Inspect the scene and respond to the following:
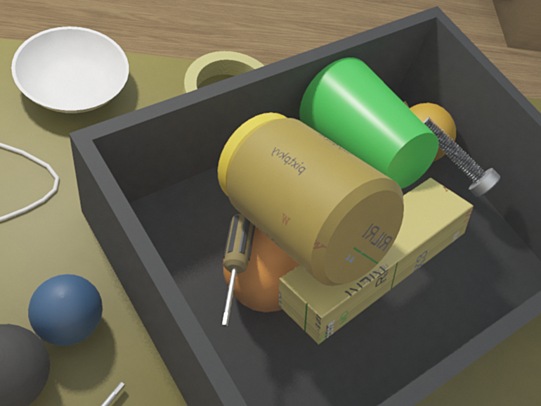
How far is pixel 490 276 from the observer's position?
60.3 cm

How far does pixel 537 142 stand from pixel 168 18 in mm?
1280

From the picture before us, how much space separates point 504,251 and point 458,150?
0.121m

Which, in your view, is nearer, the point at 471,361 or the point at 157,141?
the point at 471,361

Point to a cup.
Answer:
[368,121]

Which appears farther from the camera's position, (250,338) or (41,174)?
(41,174)

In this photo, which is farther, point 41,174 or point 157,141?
point 41,174

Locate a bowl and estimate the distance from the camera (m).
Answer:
(70, 69), 0.638 m

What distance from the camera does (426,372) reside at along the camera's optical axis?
413mm

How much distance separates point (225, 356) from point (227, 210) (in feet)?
0.474

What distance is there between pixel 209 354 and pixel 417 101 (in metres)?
0.423

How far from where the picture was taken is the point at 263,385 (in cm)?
50.4

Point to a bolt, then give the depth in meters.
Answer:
(464, 162), 0.593 meters

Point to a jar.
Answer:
(311, 197)

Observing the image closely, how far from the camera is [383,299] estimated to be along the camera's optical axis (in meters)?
0.568

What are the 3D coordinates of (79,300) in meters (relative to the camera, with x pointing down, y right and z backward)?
(0.075, -0.147, -0.461)

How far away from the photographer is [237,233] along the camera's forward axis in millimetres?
473

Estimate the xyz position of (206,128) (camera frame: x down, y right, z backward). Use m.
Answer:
(-0.067, -0.058, -0.540)

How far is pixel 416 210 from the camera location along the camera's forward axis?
510 millimetres

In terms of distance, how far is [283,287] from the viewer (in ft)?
1.508

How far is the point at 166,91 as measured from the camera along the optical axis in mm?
652
